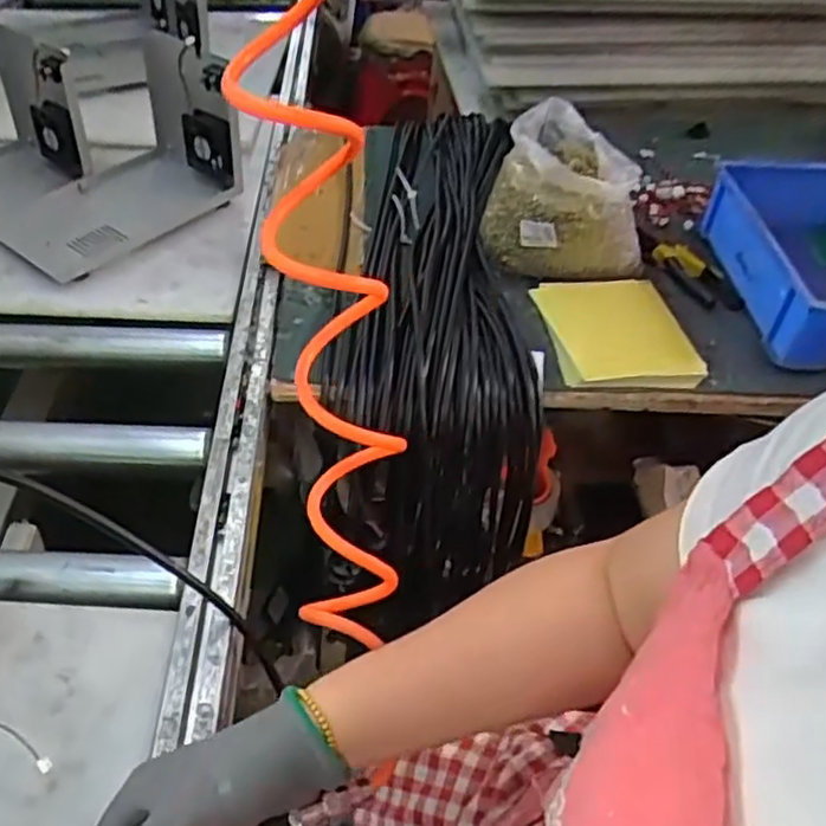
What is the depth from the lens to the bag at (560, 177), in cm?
91.8
